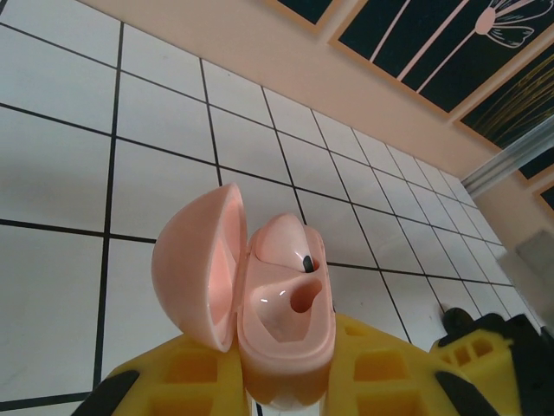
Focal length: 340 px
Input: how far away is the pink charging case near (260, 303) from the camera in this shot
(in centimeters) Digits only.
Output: 7.6
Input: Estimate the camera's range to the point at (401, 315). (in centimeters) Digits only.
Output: 37.7
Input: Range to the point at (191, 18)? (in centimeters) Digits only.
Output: 41.8
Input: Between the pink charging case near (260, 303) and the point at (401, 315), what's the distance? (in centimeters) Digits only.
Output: 34.7
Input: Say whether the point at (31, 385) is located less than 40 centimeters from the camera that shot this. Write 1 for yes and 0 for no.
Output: 1
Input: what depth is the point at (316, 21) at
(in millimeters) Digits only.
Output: 456
